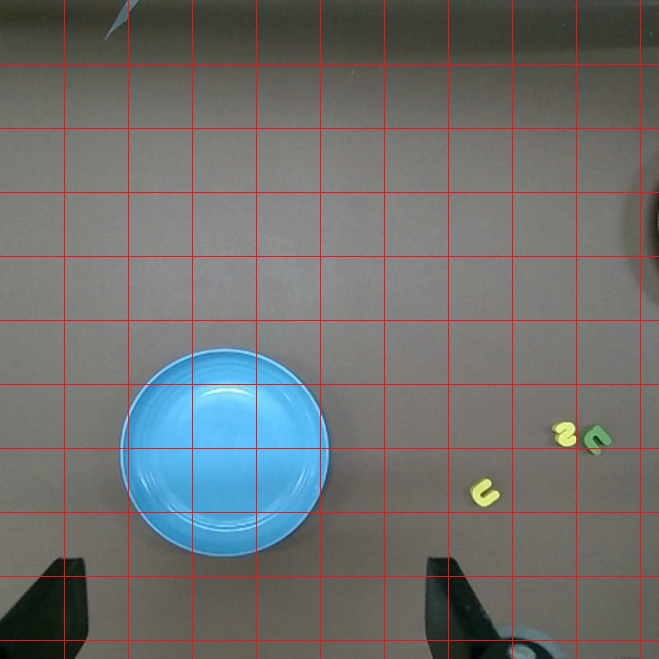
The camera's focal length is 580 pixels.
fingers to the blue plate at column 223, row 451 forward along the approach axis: 0.395 meters
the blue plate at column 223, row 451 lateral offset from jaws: left: 0.060 meters
